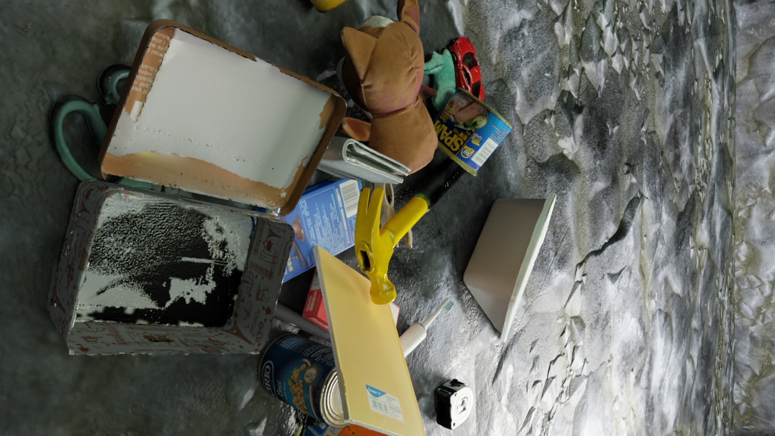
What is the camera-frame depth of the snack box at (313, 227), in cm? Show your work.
Opposite edges: (358, 181), (283, 281)
Actual size across the line of sight ≈ 14.5 cm
Apparent size = √((358 - 283)² + (281 - 181)²) = 125 px
Focal length ≈ 560 px
Distance from the camera = focal length × actual size / apparent size = 560 × 14.5 / 125 = 65.0 cm
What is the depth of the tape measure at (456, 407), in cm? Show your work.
Opposite edges: (453, 379), (453, 429)
Actual size across the line of sight ≈ 8.1 cm
Apparent size = 429 - 379 = 50 px
Distance from the camera = focal length × actual size / apparent size = 560 × 8.1 / 50 = 90.7 cm
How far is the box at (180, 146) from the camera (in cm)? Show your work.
Opposite edges: (165, 18), (165, 353)
Actual size across the line of sight ≈ 28.7 cm
Apparent size = 353 - 18 = 335 px
Distance from the camera = focal length × actual size / apparent size = 560 × 28.7 / 335 = 48.0 cm
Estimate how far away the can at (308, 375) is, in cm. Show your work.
Opposite edges: (258, 378), (348, 423)
Actual size across the line of sight ≈ 11.1 cm
Apparent size = √((348 - 258)² + (423 - 378)²) = 101 px
Distance from the camera = focal length × actual size / apparent size = 560 × 11.1 / 101 = 61.5 cm
